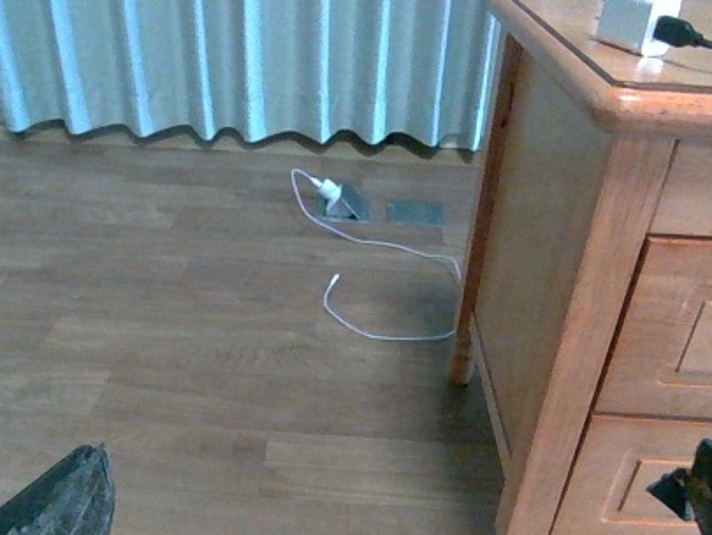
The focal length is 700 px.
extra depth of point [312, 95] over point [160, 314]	643 millimeters.
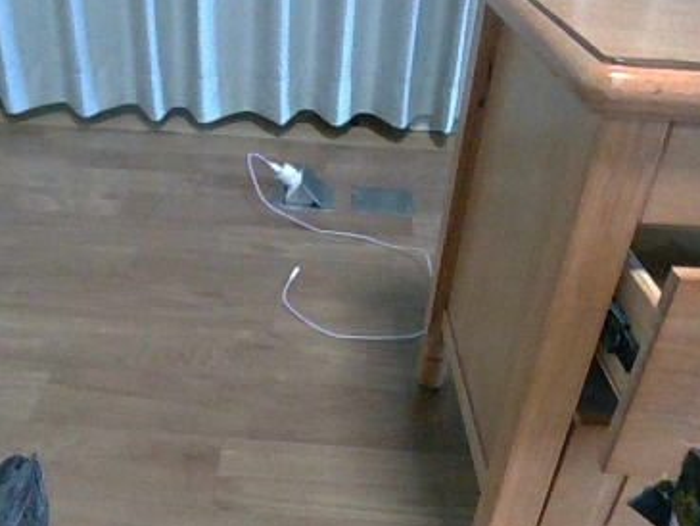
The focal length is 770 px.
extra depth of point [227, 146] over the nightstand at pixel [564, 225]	1240 millimeters.
